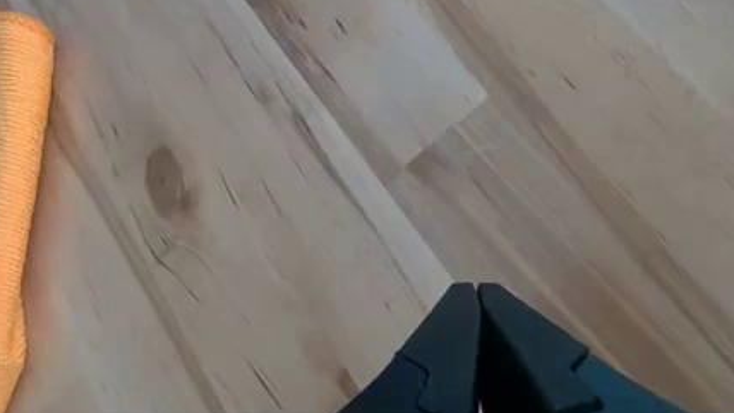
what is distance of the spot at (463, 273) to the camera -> 0.165 m
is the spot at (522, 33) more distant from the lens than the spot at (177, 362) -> no
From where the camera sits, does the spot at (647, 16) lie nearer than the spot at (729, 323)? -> no
